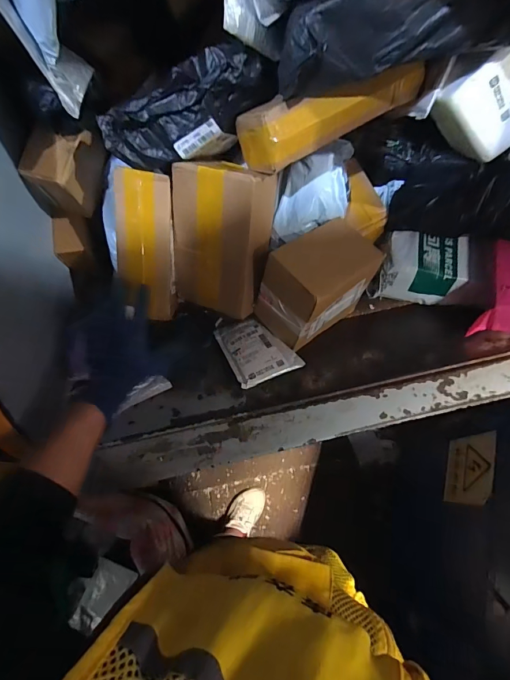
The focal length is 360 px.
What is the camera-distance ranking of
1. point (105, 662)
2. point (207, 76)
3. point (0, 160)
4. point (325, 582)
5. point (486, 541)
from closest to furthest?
point (105, 662)
point (325, 582)
point (207, 76)
point (0, 160)
point (486, 541)

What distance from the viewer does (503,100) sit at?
499 millimetres

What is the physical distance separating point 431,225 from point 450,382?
0.278 meters

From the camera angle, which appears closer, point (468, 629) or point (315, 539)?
point (468, 629)

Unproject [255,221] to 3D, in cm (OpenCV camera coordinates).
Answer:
(0.1, -18.5, 56.6)

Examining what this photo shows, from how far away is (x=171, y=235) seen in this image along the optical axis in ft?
2.066

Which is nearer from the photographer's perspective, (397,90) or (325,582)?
(325,582)

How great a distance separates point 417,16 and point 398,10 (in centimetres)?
2.3

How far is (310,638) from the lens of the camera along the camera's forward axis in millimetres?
241

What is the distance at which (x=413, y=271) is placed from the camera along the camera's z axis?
64.1 centimetres

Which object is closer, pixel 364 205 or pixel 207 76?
pixel 207 76

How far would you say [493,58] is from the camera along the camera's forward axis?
470mm

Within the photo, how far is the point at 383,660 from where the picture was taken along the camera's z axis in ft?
0.900

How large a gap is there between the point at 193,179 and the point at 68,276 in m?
0.341

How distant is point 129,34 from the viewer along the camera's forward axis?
1.948ft

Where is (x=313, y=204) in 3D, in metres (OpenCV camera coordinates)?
(0.099, -0.231, 0.614)

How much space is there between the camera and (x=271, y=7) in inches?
18.07

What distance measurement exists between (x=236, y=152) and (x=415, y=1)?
0.323 m

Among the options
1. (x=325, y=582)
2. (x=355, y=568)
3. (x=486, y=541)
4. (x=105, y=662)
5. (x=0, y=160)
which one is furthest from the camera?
(x=355, y=568)

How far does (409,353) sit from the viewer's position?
0.620 meters

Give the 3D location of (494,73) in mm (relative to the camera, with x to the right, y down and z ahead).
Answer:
(316, -352, 478)

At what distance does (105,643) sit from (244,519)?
107.4 centimetres

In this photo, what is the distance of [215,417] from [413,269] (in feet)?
1.407
